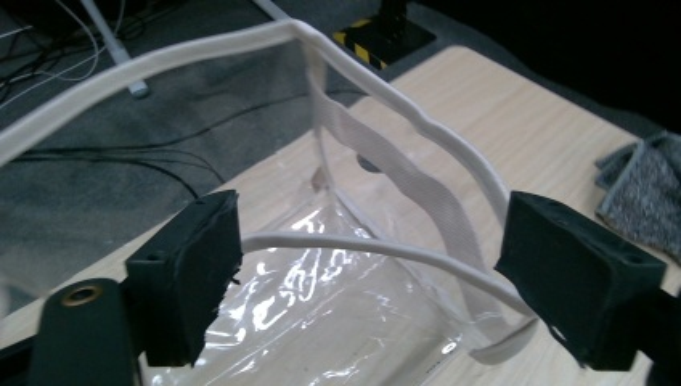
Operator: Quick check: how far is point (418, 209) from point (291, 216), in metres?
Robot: Roughly 0.134 metres in a straight line.
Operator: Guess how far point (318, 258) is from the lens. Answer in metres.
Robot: Roughly 0.339 metres.
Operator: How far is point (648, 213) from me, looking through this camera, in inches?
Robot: Around 12.9 inches.
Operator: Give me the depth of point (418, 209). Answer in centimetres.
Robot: I'd estimate 36.5 centimetres.
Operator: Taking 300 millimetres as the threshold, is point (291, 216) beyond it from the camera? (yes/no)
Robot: yes
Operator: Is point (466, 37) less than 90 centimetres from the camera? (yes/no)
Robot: no
